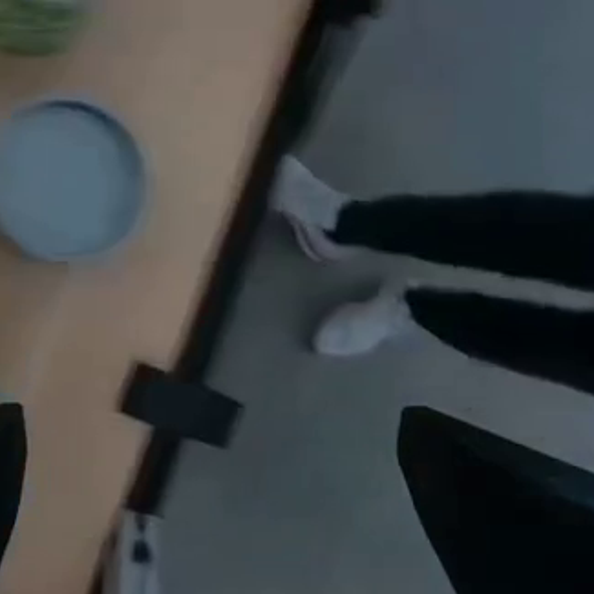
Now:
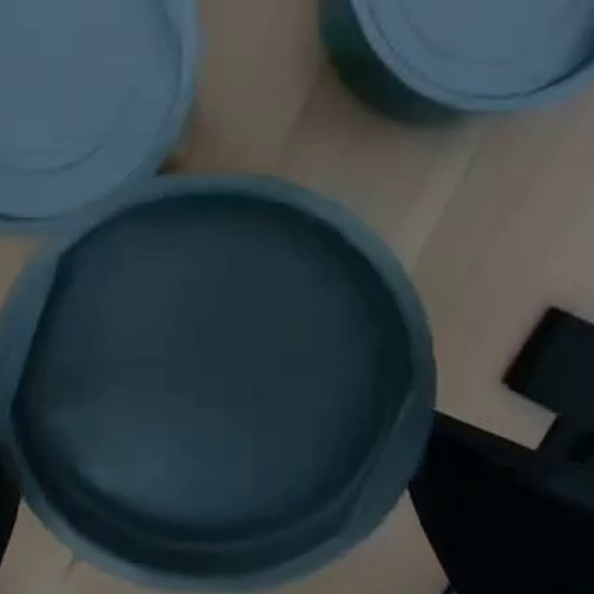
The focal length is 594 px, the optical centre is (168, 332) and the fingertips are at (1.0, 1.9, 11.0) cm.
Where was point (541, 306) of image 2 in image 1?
[130, 359]
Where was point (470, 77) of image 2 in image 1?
[60, 245]
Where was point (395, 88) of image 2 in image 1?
[21, 251]
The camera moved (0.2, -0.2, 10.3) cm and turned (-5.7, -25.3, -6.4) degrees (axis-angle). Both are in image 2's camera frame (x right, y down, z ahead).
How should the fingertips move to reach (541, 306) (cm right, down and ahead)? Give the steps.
Same point in image 1: (130, 359)
Lens distortion: small
Without the rotation = (130, 359) rotated by (5.7, 25.3, 6.4) degrees = (404, 310)
Parallax in x = 404 - 541 = -137 px
Pixels from centre = 404 - 168 = 236 px
Depth = (focal length * move right - pixels from centre * move ahead) / parallax = (594 * 0.2 - 236 * 10.3) / (-137) = (118.8 - 2430.8) / (-137) = -2312 / (-137) = 16.9 cm
Right of the camera: about 10.8 cm
Down from the camera: about -0.8 cm
From the fingertips = (right, down, depth) - fingertips = (10.8, -0.8, 16.9) - (1.0, 1.9, 11.0) = (9.8, -2.7, 5.9) cm
Between the fingers? no
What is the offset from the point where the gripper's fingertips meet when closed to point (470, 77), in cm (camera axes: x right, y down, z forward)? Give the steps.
Same point in image 1: (60, 245)
Lens distortion: small
Without the rotation = (60, 245) rotated by (5.7, 25.3, 6.4) degrees = (342, 183)
Parallax in x = 342 - 470 = -128 px
Pixels from centre = 342 - 168 = 174 px
Depth = (focal length * move right - pixels from centre * move ahead) / parallax = (594 * 0.2 - 174 * 10.3) / (-128) = (118.8 - 1792.2) / (-128) = -1673.4 / (-128) = 13.1 cm
Right of the camera: about 6.8 cm
Down from the camera: about -5.7 cm
From the fingertips = (right, down, depth) - fingertips = (6.8, -5.7, 13.1) - (1.0, 1.9, 11.0) = (5.8, -7.6, 2.1) cm
Between the fingers? no
